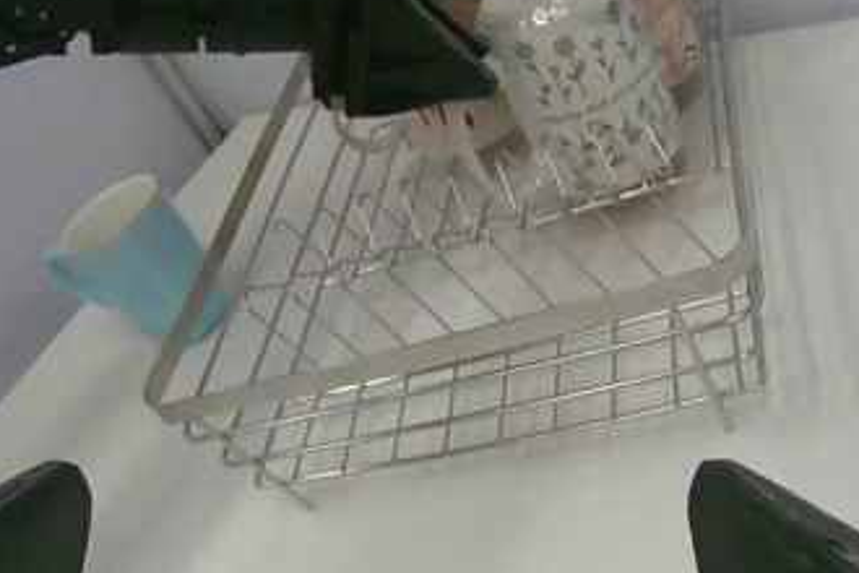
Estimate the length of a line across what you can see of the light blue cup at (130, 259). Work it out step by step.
Physical span: about 9.2 cm
Opposite edges: (100, 305), (169, 201)
Span in the image = sqrt((169 - 100)^2 + (305 - 201)^2) = 125 px
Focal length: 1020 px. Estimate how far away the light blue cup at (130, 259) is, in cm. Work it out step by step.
Depth = focal length * physical span / span in the image = 1020 * 9.2 / 125 = 75.1 cm
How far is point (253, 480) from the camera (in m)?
0.613
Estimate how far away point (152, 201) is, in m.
0.714
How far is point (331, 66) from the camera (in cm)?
50.8
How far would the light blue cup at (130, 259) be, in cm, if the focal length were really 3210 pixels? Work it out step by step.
Depth = focal length * physical span / span in the image = 3210 * 9.2 / 125 = 236.3 cm
